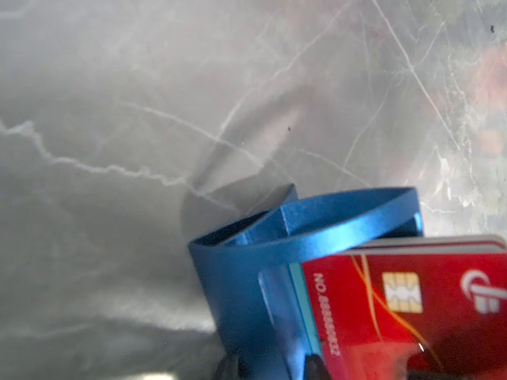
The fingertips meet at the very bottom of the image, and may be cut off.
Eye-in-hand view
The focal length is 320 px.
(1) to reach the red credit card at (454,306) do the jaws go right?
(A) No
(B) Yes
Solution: (B)
